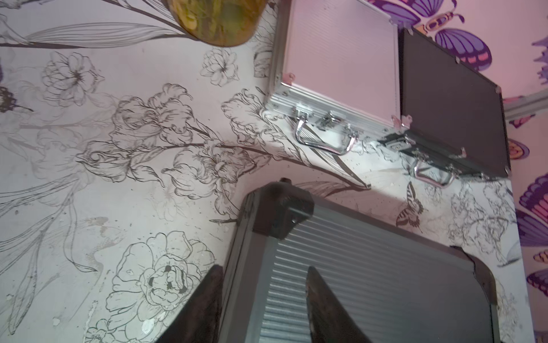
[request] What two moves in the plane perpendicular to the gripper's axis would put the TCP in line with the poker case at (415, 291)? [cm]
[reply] right by 16.3, down by 11.7
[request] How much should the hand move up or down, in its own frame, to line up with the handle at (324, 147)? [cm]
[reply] down by 2.5
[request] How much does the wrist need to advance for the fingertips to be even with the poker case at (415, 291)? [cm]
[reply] 6.7
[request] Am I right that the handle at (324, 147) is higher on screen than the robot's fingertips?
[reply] yes
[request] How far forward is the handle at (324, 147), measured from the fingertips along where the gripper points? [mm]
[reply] 231
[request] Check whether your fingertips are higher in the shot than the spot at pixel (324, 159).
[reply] no
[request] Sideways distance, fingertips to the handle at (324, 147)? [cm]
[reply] right by 9.7
